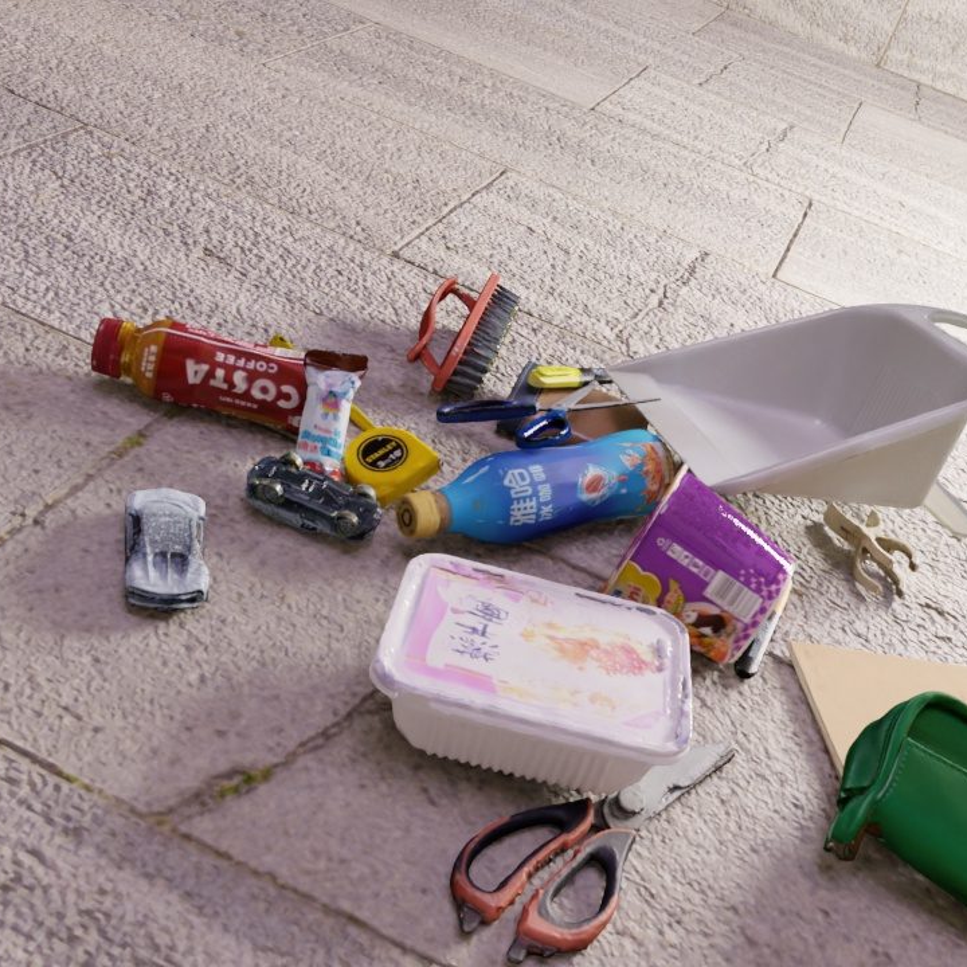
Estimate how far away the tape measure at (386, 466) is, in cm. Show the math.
Edges: (353, 438), (417, 488)
True size across the view ~ 5.7 cm
Size in the image = sqrt((417 - 353)**2 + (488 - 438)**2) = 81 px
Focal length ~ 1230 px
Depth = focal length * true size / size in the image = 1230 * 5.7 / 81 = 86.6 cm
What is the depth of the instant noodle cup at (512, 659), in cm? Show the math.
Edges: (377, 642), (693, 724)
True size across the view ~ 18.4 cm
Size in the image = sqrt((693 - 377)**2 + (724 - 642)**2) = 326 px
Depth = focal length * true size / size in the image = 1230 * 18.4 / 326 = 69.4 cm
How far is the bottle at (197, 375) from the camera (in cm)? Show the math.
Edges: (92, 343), (305, 396)
True size across the view ~ 15.6 cm
Size in the image = sqrt((305 - 92)**2 + (396 - 343)**2) = 219 px
Depth = focal length * true size / size in the image = 1230 * 15.6 / 219 = 87.6 cm
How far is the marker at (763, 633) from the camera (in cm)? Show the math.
Edges: (791, 586), (735, 671)
True size across the view ~ 7.1 cm
Size in the image = sqrt((791 - 735)**2 + (671 - 586)**2) = 102 px
Depth = focal length * true size / size in the image = 1230 * 7.1 / 102 = 85.6 cm
